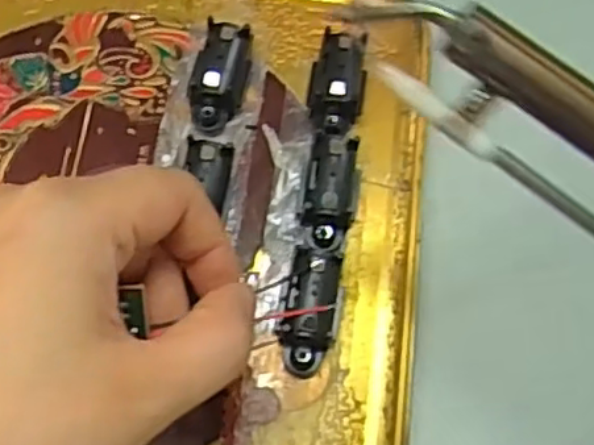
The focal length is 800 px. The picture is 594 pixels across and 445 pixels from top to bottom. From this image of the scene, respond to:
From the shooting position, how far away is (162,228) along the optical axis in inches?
7.59

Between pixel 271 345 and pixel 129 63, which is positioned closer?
pixel 271 345

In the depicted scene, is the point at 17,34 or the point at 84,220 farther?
the point at 17,34

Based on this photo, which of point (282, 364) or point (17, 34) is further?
point (17, 34)

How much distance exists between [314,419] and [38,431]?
0.296 feet

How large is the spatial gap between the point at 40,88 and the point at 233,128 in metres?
0.064

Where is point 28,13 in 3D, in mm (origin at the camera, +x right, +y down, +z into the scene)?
(-90, -70, 264)

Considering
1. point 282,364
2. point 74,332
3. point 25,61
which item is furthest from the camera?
point 25,61

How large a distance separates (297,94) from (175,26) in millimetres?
47

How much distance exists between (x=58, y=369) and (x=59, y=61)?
0.430ft

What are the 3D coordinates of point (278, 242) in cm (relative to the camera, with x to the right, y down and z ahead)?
(-0.6, 0.6, 24.3)

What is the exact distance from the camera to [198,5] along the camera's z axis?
0.269m

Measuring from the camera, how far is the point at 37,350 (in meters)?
0.161

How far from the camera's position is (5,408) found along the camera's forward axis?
6.13 inches

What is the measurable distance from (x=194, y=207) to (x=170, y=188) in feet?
0.034

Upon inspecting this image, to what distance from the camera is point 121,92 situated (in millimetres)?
257

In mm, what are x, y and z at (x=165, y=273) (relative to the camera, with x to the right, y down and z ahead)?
(-34, 13, 208)

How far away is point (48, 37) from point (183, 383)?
0.137 m

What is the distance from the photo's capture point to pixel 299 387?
0.754 ft

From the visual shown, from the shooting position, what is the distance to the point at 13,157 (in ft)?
0.812

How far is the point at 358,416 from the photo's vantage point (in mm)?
229

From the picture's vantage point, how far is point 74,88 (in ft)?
0.840

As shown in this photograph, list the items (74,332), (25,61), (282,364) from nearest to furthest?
(74,332), (282,364), (25,61)
